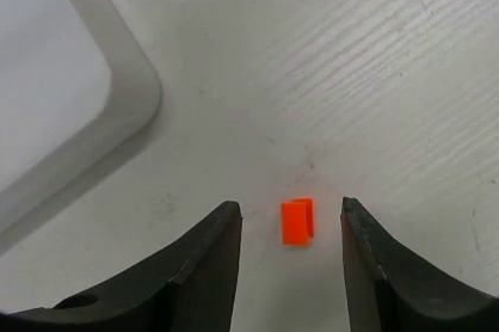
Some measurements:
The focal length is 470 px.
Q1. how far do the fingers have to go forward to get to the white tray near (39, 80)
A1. About 3.1 inches.

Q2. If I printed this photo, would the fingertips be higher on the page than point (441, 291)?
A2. Yes.

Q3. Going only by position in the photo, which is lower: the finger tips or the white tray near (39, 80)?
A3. The finger tips.

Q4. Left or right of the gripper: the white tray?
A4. Left.

